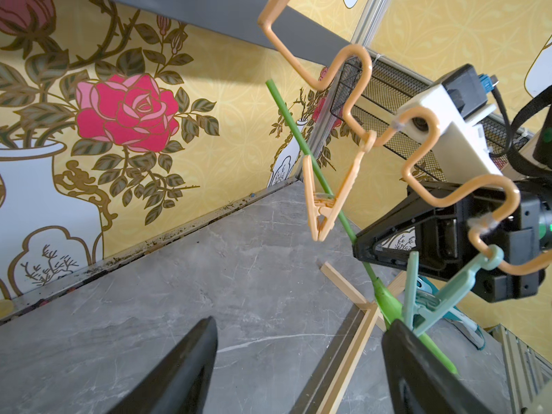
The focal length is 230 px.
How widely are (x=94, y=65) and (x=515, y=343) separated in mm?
1012

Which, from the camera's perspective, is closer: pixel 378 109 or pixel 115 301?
pixel 115 301

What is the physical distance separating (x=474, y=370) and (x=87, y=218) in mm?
789

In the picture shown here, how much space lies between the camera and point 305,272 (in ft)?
1.731

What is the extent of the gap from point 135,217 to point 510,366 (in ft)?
2.868

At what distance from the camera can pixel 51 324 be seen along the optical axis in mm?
333

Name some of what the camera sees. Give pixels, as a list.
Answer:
- peach clip [325,204]
- teal clip [429,305]

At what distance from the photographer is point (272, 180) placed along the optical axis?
737 millimetres

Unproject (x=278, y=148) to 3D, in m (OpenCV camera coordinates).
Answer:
(0.012, -0.156, 0.655)

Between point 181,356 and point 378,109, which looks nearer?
point 181,356

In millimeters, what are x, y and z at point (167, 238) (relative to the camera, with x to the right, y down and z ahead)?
(-212, 57, 479)

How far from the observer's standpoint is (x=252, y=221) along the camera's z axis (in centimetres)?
58.9

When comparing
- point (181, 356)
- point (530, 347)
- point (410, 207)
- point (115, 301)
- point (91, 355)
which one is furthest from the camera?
point (530, 347)

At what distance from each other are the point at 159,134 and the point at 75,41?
5.33 inches

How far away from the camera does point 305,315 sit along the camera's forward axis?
0.450 meters

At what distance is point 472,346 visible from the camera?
528 mm

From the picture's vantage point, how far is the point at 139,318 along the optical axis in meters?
0.366

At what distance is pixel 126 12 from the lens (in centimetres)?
25.6
